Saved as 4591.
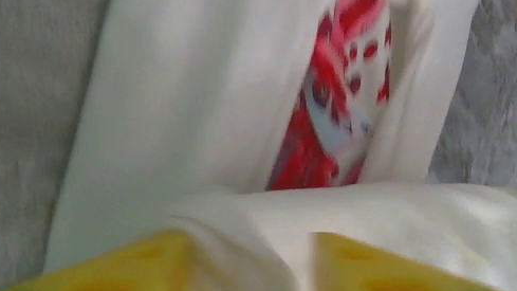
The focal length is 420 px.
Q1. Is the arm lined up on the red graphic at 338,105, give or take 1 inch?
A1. No

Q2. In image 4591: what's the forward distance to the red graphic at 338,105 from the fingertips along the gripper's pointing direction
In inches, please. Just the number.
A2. 5.7

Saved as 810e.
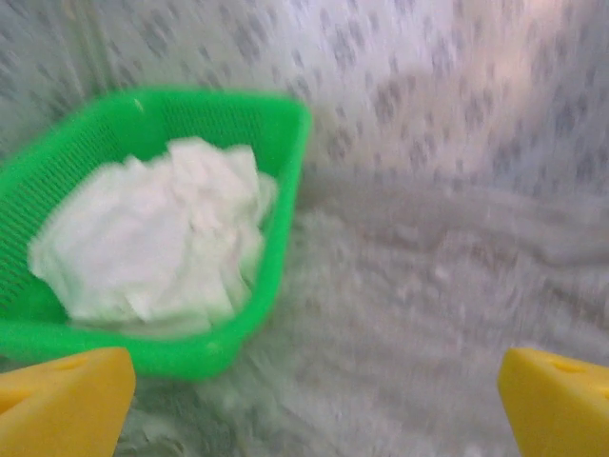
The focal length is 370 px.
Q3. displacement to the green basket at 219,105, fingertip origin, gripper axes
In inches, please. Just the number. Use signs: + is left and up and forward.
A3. [+4.7, +0.4, +16.8]

